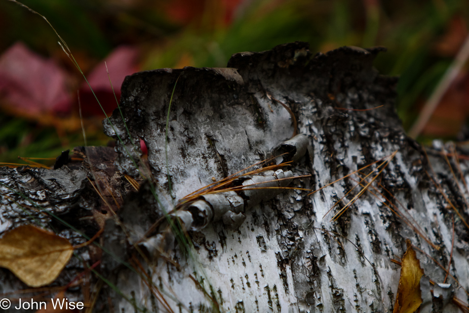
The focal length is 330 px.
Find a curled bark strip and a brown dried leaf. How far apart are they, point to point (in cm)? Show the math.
Curled bark strip: at (233, 201), depth: about 20.0 cm
Brown dried leaf: at (409, 283), depth: about 21.4 cm
Gap across the image: about 12.8 cm
Depth gap = 21.4 - 20.0 = 1.4 cm
Straight-line distance = sqrt(gap across the image^2 + depth gap^2) = sqrt(12.8^2 + 1.4^2) = 12.9 cm
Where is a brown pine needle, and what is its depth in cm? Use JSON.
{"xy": [235, 176], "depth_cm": 22.1}
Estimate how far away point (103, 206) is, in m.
0.207
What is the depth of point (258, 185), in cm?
20.7
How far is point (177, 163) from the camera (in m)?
0.220
